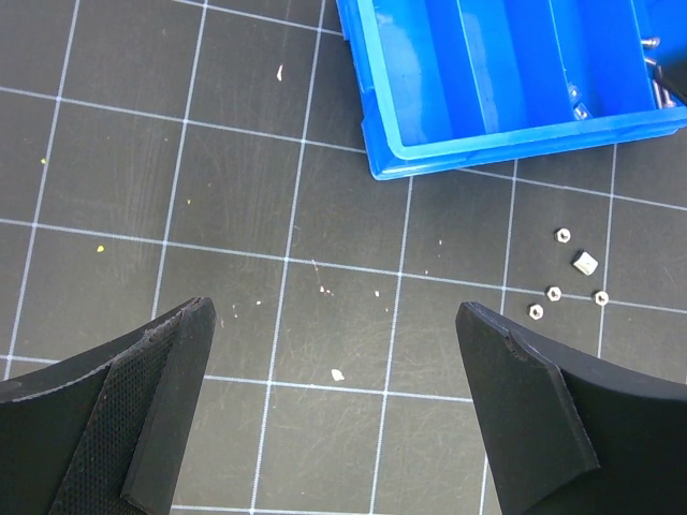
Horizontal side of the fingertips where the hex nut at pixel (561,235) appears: right
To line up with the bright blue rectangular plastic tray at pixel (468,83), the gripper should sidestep right.
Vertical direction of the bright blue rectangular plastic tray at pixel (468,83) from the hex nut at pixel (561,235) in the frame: up
